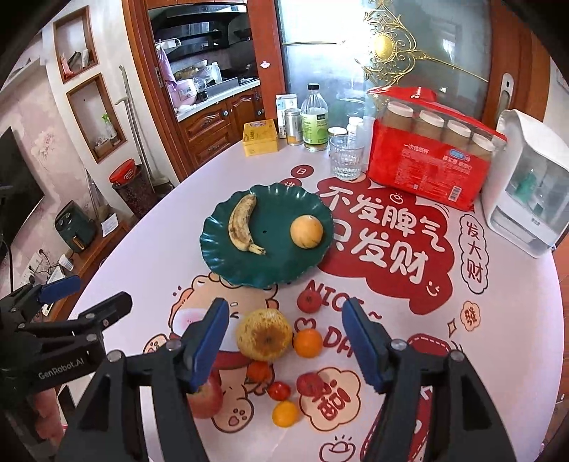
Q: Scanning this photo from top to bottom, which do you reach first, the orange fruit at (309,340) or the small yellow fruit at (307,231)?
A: the small yellow fruit
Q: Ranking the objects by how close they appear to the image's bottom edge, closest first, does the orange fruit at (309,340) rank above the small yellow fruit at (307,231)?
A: yes
